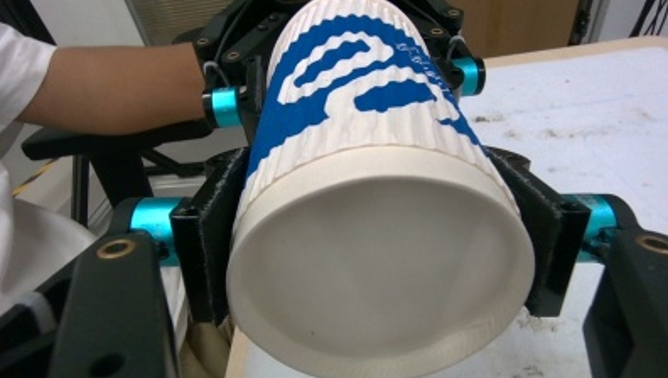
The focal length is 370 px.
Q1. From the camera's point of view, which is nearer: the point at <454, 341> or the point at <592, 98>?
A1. point at <454, 341>

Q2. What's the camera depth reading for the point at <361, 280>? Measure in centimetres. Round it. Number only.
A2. 8

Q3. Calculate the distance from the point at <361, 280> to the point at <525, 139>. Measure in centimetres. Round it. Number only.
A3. 35

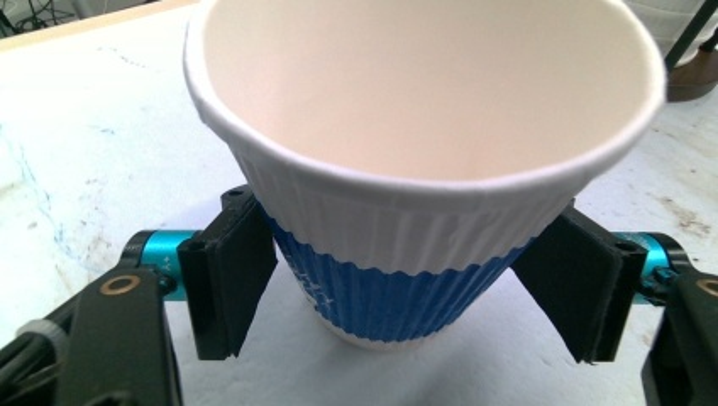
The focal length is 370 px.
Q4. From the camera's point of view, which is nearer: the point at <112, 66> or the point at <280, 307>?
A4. point at <280, 307>

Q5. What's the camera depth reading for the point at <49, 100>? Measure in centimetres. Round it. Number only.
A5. 20

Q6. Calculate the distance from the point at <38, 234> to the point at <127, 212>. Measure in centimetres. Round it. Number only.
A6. 3

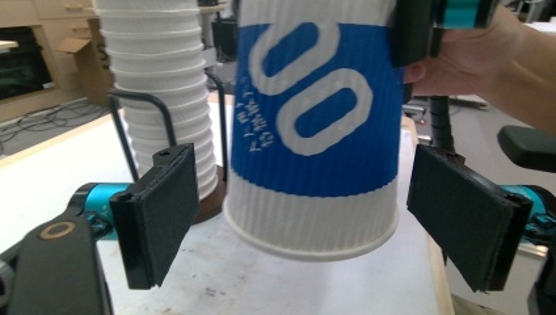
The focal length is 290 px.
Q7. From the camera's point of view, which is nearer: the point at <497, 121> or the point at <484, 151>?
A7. point at <484, 151>

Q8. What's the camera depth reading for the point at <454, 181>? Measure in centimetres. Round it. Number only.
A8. 10

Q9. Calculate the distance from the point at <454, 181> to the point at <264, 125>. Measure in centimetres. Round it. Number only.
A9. 7

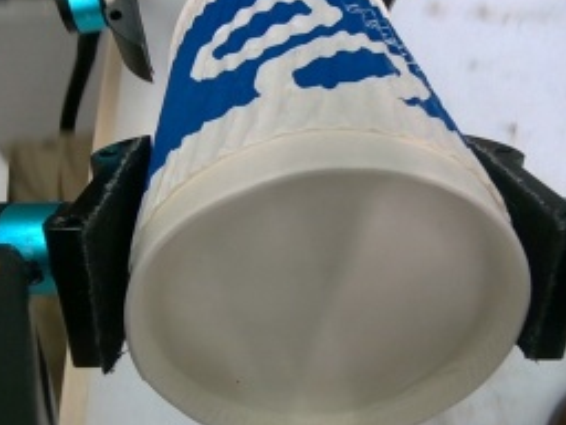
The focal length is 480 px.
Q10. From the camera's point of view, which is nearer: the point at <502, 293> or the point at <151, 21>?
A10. point at <502, 293>

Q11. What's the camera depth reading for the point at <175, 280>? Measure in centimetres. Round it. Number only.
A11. 7

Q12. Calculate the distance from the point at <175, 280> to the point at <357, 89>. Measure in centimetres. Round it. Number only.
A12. 4

